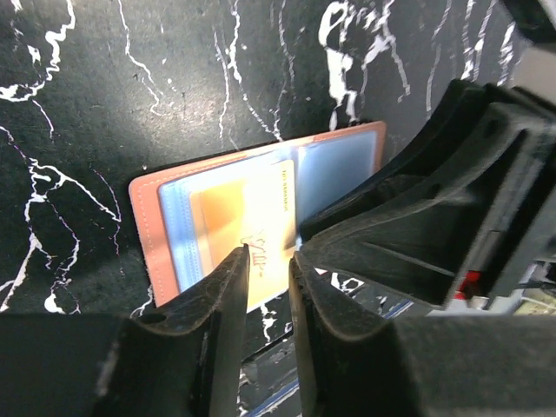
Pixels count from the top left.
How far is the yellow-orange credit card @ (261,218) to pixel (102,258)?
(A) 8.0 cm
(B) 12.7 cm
A
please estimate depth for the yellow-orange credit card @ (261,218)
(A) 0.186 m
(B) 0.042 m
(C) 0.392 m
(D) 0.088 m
A
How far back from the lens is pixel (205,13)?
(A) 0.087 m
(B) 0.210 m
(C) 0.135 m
C
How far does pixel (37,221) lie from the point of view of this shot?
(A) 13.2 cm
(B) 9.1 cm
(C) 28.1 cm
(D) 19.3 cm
A
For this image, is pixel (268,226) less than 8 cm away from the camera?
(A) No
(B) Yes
A
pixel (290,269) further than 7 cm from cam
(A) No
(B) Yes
B
